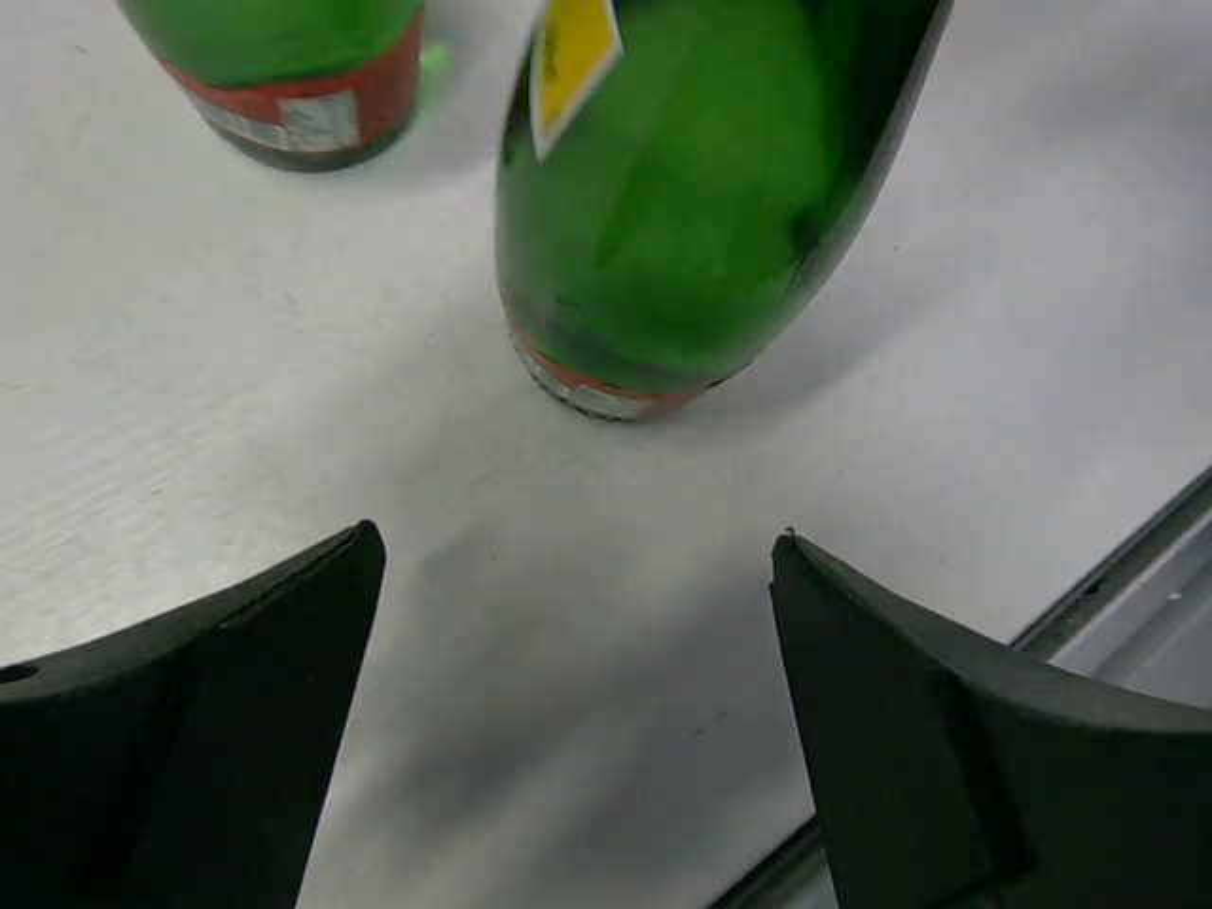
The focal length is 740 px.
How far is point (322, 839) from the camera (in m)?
0.169
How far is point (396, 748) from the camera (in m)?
0.176
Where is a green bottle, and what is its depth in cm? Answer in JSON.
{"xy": [701, 146], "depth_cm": 10.2}
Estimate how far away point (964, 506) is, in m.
0.215
